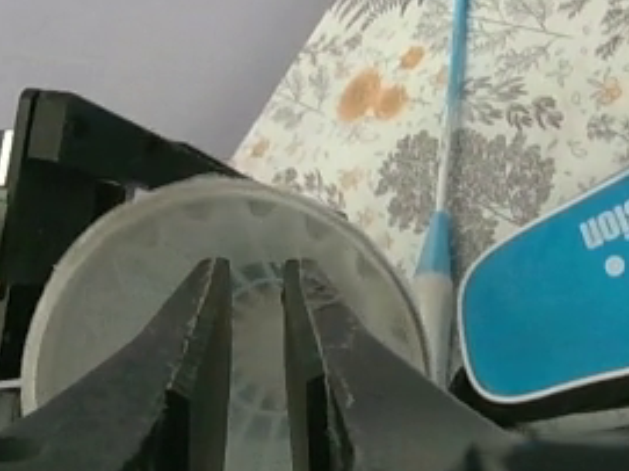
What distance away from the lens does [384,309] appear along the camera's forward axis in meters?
0.164

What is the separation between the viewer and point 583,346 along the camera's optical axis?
1.521 ft

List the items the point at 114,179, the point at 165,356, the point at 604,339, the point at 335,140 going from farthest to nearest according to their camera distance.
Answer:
the point at 335,140 > the point at 604,339 > the point at 114,179 > the point at 165,356

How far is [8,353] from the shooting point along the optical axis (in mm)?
299

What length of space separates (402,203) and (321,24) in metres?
0.248

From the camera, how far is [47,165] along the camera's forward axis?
0.915 feet

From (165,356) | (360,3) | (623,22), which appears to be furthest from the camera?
(360,3)

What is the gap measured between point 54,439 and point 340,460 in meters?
0.025

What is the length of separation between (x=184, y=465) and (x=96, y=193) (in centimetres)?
23.6

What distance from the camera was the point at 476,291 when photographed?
0.526 meters

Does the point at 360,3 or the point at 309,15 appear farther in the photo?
the point at 309,15

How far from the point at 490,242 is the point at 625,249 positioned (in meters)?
0.104

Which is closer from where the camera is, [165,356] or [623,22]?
[165,356]

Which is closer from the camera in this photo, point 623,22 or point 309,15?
point 623,22

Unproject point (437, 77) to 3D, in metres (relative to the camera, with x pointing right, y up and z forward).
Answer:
(0.089, 0.115, 0.662)

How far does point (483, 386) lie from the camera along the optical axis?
1.621ft

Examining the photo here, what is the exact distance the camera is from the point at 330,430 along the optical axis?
0.088 meters

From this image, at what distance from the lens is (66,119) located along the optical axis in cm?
26.7

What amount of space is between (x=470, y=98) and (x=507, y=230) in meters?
0.116

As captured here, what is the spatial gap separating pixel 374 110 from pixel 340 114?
4.1 centimetres

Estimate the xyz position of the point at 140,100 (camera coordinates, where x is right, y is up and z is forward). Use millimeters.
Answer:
(-160, 124, 824)

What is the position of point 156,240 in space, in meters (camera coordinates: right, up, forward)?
(-0.028, -0.001, 0.161)

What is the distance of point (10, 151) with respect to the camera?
0.273 meters
